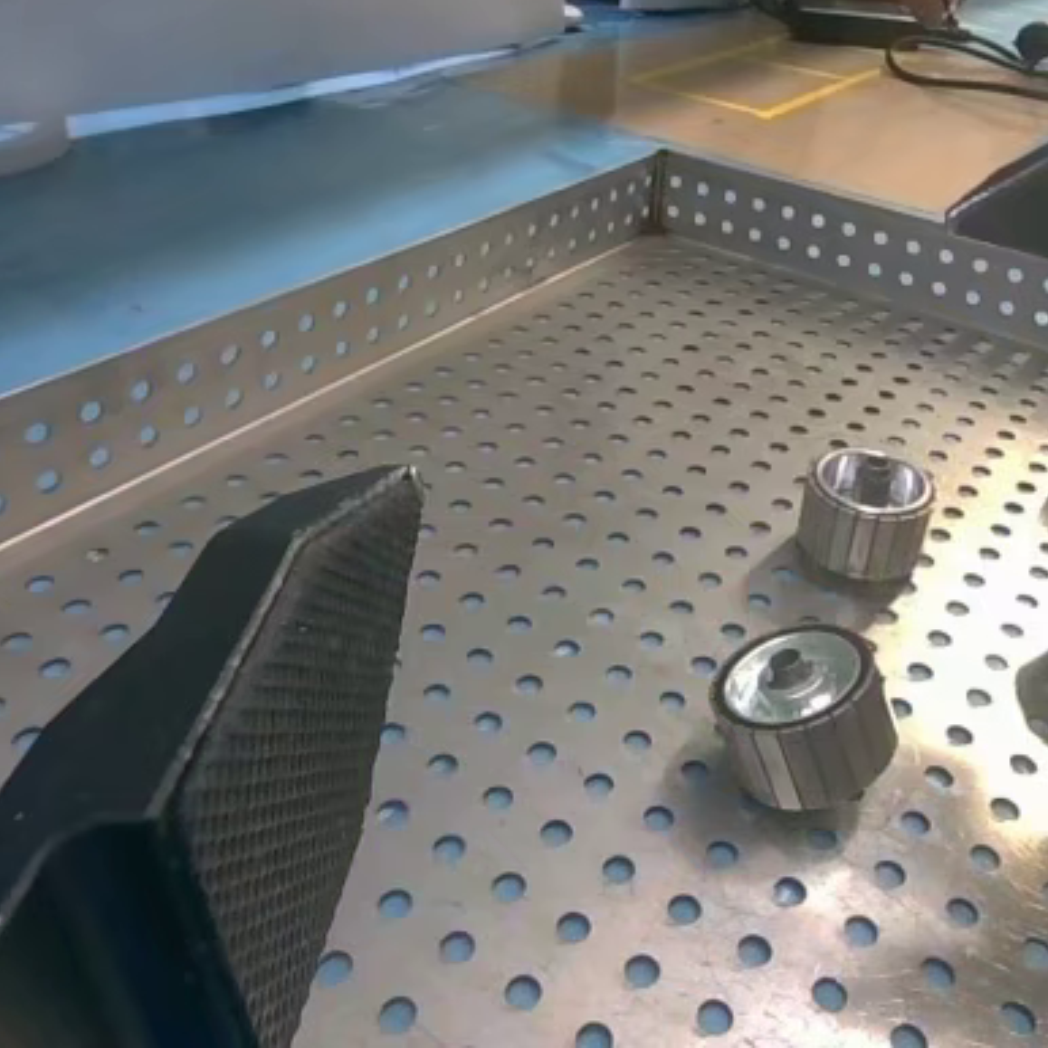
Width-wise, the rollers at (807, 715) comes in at 0.034 meters.
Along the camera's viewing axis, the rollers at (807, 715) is 0.209 meters out.
